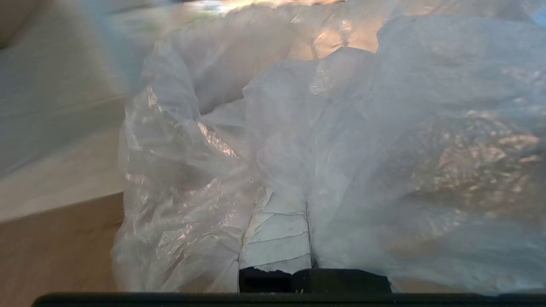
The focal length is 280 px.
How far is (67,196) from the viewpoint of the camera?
944 mm

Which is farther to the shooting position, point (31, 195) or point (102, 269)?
point (31, 195)

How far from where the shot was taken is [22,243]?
32.89 inches

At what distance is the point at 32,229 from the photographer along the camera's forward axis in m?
0.86

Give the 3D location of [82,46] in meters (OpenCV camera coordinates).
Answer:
(-1.222, -0.690, 1.741)

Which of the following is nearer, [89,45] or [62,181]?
[62,181]

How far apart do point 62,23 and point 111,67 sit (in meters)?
0.96

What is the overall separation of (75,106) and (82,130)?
215 millimetres

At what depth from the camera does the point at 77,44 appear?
175.6cm

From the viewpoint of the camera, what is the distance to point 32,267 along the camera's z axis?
2.567 feet

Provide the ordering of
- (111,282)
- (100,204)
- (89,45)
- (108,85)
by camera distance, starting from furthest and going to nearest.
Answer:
(89,45) → (108,85) → (100,204) → (111,282)

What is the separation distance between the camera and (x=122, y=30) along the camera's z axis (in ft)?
6.10

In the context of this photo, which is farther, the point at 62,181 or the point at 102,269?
the point at 62,181

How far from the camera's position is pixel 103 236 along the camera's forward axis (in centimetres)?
83.3

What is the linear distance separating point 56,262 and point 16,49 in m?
1.73

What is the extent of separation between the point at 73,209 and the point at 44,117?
63.2 centimetres

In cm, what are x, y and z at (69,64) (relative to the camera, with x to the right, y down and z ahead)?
(-118.6, -52.1, 158.4)

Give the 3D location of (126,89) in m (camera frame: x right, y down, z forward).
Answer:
(-0.715, -0.314, 1.332)

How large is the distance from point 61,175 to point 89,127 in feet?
0.86

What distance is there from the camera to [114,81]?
4.681ft

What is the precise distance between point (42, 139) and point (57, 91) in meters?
0.37

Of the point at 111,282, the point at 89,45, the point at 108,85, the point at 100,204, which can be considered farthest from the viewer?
the point at 89,45

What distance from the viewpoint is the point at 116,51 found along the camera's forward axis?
1.65m
